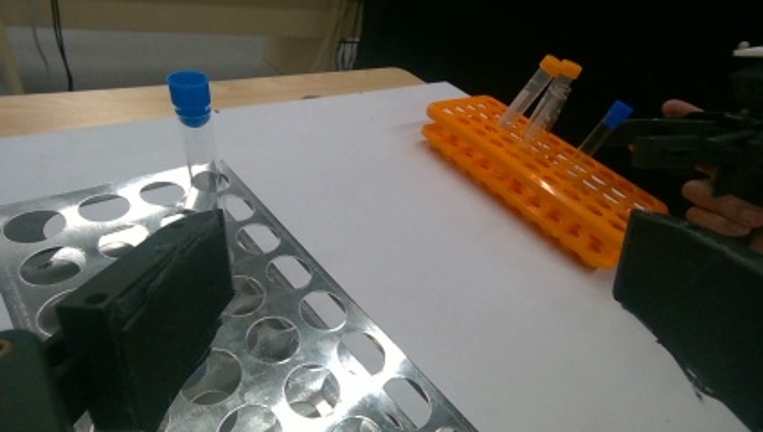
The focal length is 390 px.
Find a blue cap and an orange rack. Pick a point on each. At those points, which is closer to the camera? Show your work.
Blue cap: pixel (186, 81), depth ≈ 15.9 cm
Orange rack: pixel (571, 195), depth ≈ 35.8 cm
Comparison: 15.9 < 35.8
Closer: blue cap
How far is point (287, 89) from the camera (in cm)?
51.6
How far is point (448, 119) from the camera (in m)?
0.41
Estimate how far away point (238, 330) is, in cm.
14.0
